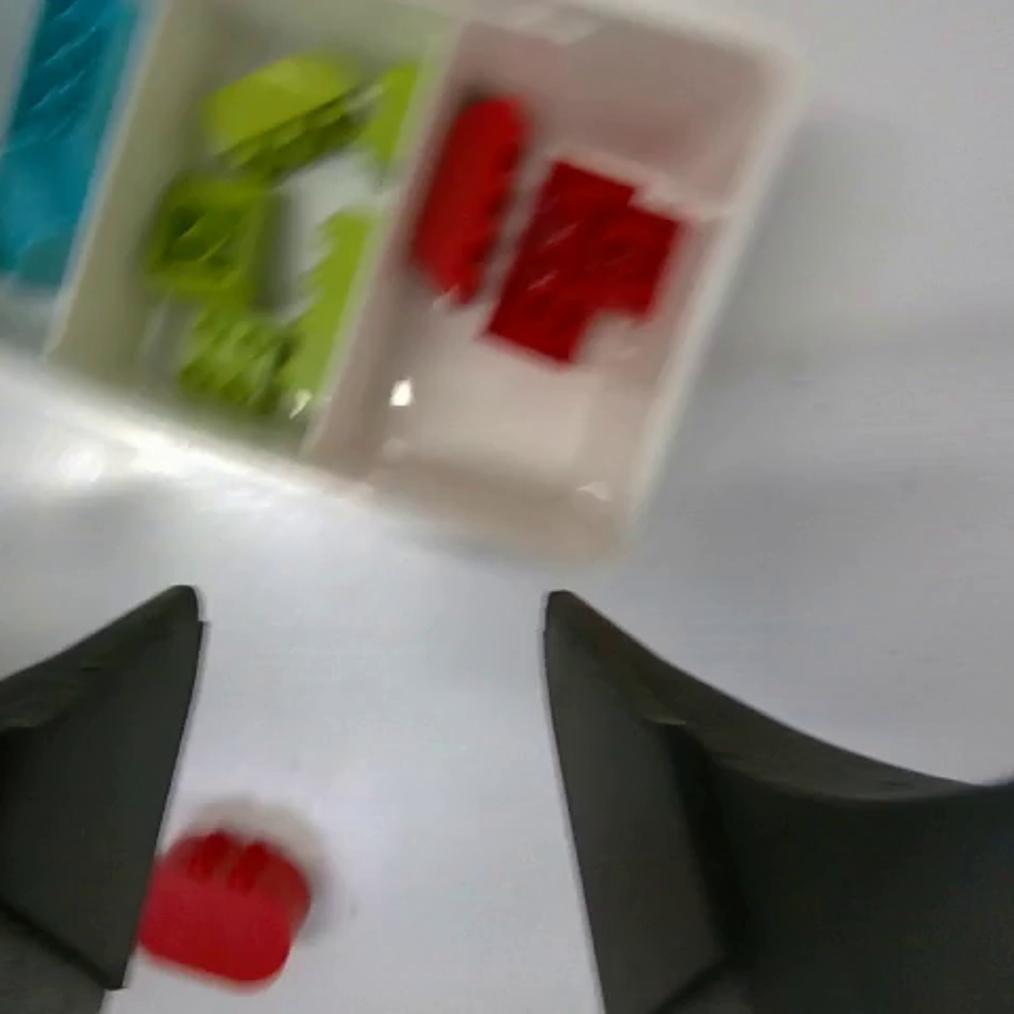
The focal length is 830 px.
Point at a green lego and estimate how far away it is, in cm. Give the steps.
Location: (286, 115)
Edge pixels: (215, 150), (359, 80)
Size in the image = √((359 - 215)² + (150 - 80)²) = 160 px
Real size ≈ 5.1 cm
Depth = focal length · real size / size in the image = 830 · 5.1 / 160 = 26.5 cm
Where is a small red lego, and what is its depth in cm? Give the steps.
Location: (489, 138)
Edge pixels: (439, 289), (499, 98)
Size in the image = √((499 - 439)² + (289 - 98)²) = 200 px
Real size ≈ 6.1 cm
Depth = focal length · real size / size in the image = 830 · 6.1 / 200 = 25.3 cm
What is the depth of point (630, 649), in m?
0.111
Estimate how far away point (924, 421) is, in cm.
27.7
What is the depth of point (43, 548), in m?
0.327
